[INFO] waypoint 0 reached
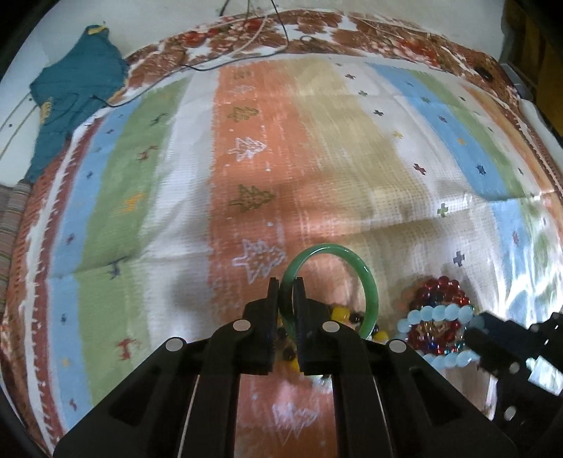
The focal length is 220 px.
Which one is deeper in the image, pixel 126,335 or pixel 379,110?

Pixel 379,110.

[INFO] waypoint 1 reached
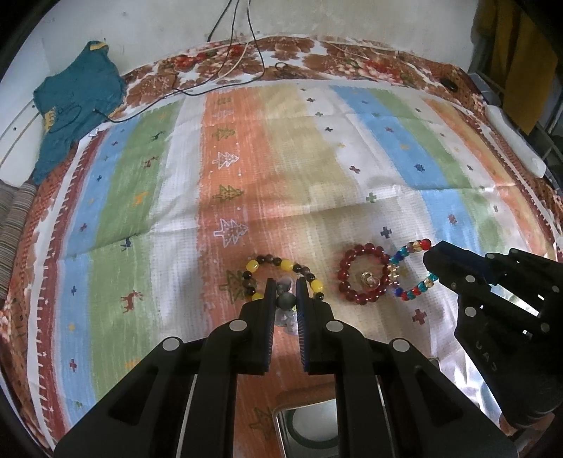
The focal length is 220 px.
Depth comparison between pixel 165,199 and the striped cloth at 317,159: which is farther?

The striped cloth at 317,159.

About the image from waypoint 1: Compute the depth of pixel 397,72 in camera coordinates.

22.3 inches.

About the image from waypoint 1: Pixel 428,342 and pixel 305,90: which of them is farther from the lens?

Pixel 305,90.

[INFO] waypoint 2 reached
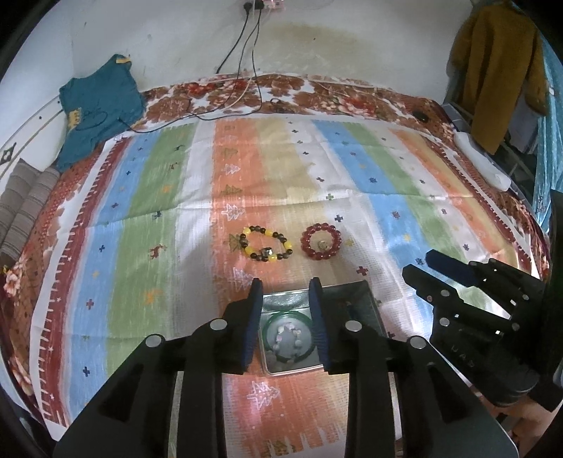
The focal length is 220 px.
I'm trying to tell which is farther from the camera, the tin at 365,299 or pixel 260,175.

Pixel 260,175.

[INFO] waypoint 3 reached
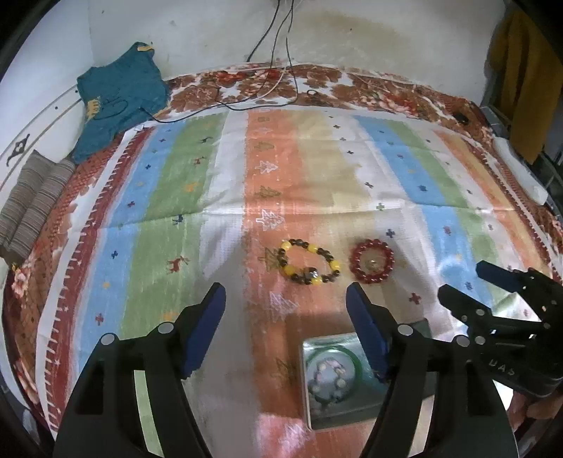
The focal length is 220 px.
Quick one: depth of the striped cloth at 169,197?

13.9 inches.

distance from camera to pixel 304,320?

9.8 inches.

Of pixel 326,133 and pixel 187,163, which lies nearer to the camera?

Pixel 187,163.

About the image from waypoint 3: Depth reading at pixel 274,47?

26.2 inches.

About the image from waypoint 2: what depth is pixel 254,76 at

31.0 inches.

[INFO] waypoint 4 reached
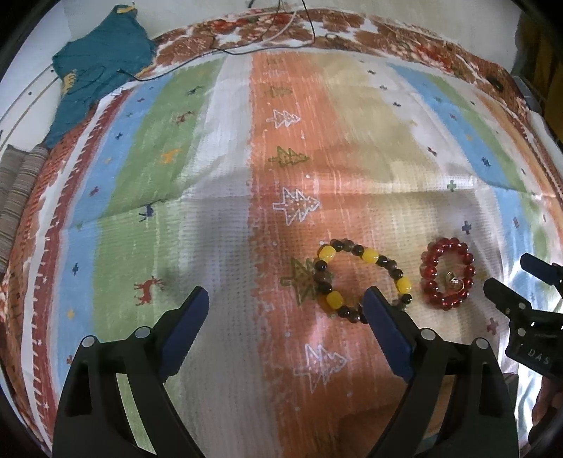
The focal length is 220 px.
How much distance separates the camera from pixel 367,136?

9.2 inches.

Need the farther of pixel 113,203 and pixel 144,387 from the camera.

Pixel 113,203.

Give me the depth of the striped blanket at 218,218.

7.2 inches.

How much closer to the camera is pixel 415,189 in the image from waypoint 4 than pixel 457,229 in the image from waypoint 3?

5.4 inches.

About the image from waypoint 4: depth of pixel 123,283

6.3 inches.

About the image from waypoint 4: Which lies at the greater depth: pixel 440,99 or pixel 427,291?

Pixel 440,99.

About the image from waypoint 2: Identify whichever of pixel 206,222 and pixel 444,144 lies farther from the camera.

Pixel 444,144.

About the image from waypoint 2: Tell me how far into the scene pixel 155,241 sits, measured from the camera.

12.8 inches.

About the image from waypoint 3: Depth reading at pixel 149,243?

11.6 inches.

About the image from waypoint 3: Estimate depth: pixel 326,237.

12.6 inches.

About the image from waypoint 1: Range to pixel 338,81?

19.7 inches.

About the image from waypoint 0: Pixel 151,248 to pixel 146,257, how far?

0.4 inches.

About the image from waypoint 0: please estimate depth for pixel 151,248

6.9 inches.

